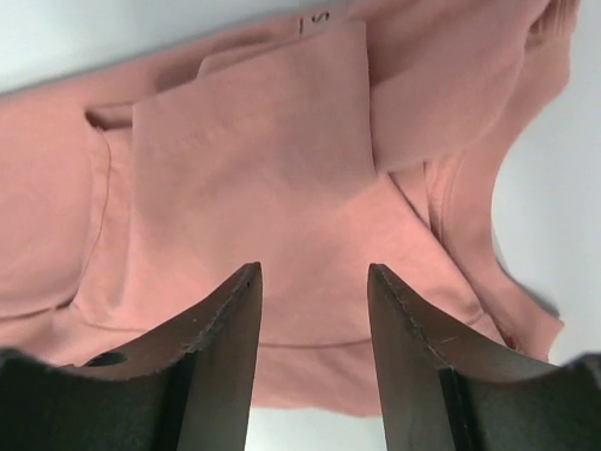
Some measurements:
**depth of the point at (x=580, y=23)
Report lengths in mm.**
174

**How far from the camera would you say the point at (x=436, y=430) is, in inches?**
2.9

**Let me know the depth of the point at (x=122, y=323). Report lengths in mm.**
273

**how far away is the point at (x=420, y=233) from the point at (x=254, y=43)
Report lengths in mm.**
109

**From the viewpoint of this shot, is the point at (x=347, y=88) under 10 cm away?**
No.

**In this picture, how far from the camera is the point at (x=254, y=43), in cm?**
19.2

